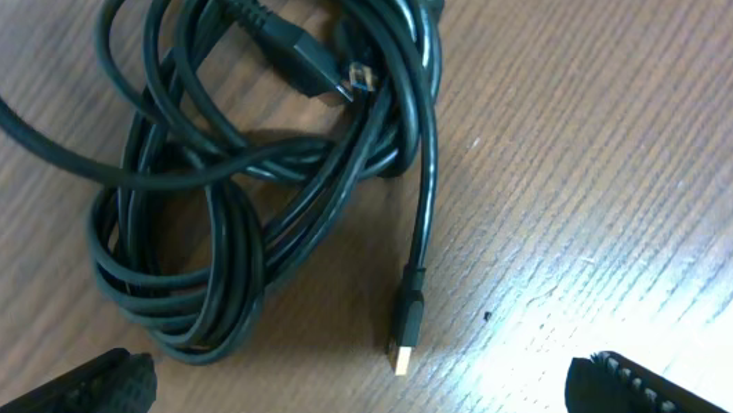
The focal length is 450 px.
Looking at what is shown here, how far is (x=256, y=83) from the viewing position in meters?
0.19

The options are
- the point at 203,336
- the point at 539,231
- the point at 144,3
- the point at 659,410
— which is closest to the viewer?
the point at 659,410

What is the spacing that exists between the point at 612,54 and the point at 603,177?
4.8 cm

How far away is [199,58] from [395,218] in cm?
9.4

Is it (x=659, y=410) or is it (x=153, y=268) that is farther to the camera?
(x=153, y=268)

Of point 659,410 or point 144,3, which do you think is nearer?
point 659,410

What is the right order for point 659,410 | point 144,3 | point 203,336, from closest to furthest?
point 659,410 < point 203,336 < point 144,3

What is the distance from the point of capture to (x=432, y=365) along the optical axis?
0.17 meters

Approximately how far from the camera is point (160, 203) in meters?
0.19

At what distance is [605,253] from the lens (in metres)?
0.17

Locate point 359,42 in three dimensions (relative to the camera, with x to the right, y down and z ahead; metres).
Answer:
(-0.002, -0.058, 0.160)

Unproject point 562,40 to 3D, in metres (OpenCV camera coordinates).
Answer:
(0.076, -0.064, 0.175)

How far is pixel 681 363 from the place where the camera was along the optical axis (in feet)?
0.53

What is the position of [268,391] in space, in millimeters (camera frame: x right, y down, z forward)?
(-39, 74, 177)

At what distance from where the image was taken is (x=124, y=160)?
171 millimetres

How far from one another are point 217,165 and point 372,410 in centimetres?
10.9

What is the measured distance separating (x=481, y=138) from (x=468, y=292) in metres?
0.06

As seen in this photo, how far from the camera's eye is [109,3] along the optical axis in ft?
0.60

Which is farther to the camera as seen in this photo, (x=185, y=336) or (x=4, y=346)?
(x=4, y=346)

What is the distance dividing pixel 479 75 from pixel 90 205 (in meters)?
0.17

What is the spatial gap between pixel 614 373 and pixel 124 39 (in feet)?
0.71

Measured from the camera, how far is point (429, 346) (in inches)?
6.76

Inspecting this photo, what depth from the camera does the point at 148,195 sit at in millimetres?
175
